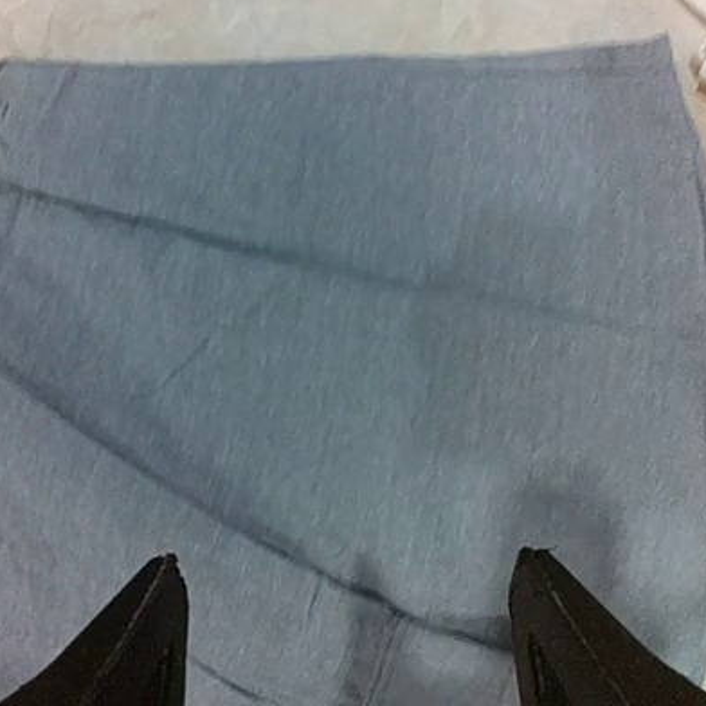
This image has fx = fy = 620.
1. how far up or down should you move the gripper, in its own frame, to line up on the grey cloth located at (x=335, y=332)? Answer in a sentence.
The up/down offset of the grey cloth located at (x=335, y=332) from the tool axis, in the tool frame, is 0.025 m down.
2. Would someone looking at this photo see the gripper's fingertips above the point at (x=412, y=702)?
Yes.
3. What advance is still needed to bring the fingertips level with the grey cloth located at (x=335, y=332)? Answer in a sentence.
The approach depth from the fingertips to the grey cloth located at (x=335, y=332) is about 0.128 m.
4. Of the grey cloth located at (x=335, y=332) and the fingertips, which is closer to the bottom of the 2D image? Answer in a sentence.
The fingertips are nearer the bottom of the 2D image than the grey cloth located at (x=335, y=332).
